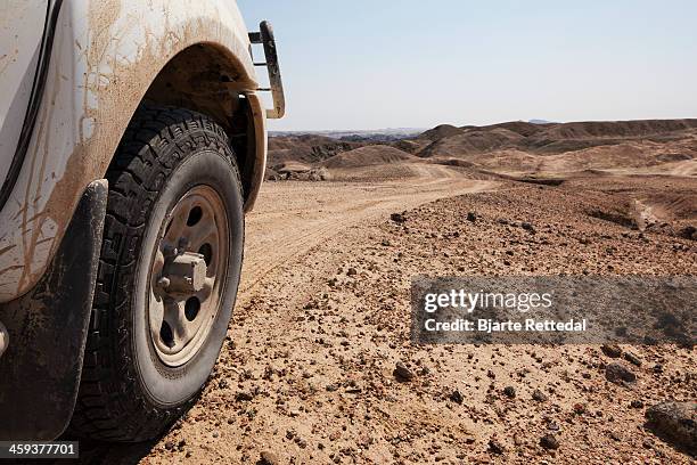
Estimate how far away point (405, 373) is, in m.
2.916
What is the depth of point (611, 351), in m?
3.469
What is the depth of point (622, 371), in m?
3.146
